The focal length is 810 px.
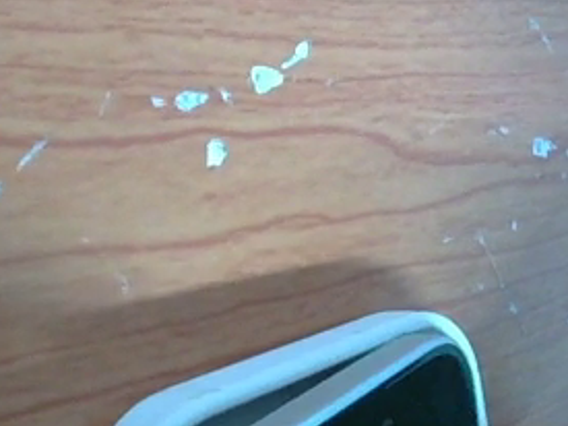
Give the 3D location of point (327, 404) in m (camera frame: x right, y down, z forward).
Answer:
(0.006, 0.026, 0.110)

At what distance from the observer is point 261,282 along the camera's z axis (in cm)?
13.1

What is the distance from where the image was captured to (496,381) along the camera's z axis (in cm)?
17.3

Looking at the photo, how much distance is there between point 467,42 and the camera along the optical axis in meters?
0.172

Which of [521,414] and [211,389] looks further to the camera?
[521,414]

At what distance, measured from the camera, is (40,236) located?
0.345ft

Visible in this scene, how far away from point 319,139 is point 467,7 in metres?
0.053

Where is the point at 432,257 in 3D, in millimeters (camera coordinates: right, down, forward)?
(28, 9, 161)

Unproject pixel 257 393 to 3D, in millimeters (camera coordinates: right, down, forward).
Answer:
(-4, 26, 115)

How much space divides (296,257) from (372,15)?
4.9cm

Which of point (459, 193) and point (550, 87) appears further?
point (550, 87)

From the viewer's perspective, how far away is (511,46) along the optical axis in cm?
18.3

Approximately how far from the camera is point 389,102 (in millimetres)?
154

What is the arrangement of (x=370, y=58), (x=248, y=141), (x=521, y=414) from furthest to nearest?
(x=521, y=414) > (x=370, y=58) > (x=248, y=141)

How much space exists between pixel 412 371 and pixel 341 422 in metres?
0.018

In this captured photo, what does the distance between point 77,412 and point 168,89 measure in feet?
0.160

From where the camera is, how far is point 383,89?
0.504 feet

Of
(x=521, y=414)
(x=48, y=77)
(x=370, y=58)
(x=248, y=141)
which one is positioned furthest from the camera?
(x=521, y=414)

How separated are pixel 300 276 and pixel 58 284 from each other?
4.5 cm

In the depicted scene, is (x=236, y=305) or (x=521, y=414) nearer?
(x=236, y=305)

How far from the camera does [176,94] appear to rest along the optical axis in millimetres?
122

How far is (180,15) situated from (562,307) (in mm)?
116

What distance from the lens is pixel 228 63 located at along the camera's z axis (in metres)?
0.129
